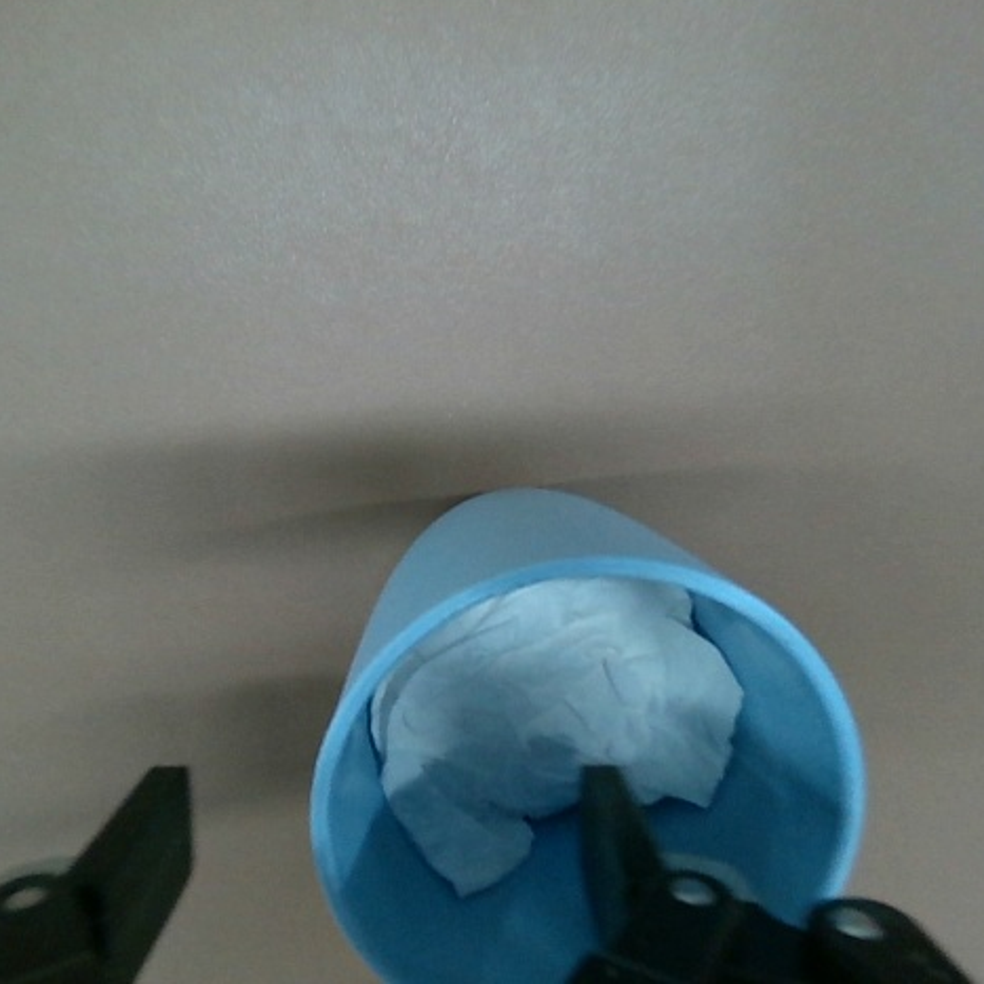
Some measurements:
The Euclidean distance from the gripper fingertips to the sky-blue cup at pixel (782, 816) is 7.4cm.
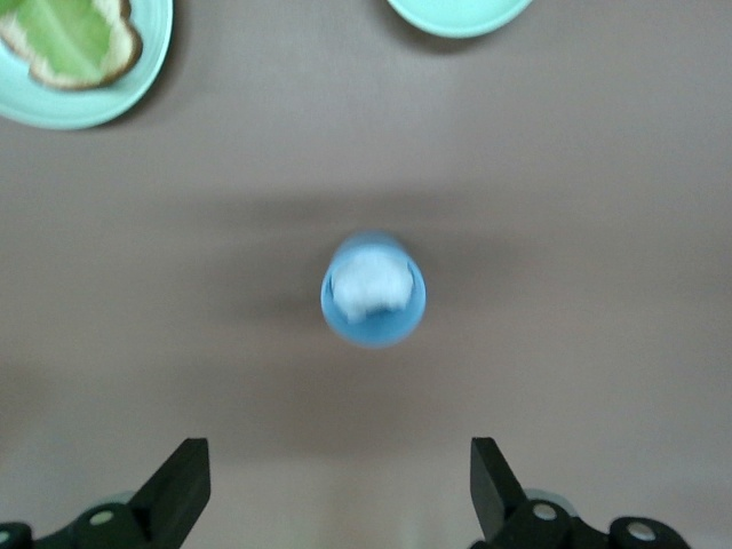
The Euclidean distance from the gripper fingertips to the sky-blue cup at pixel (382, 328) is 21.6cm.
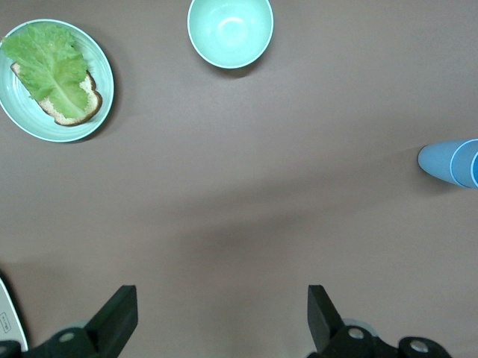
The Euclidean distance from the gripper fingertips to the sky-blue cup at pixel (464, 162) is 44.5cm.
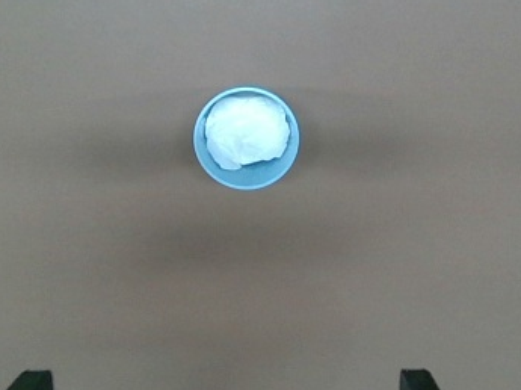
The Euclidean distance from the gripper fingertips to the sky-blue cup at pixel (258, 176) is 34.1cm.
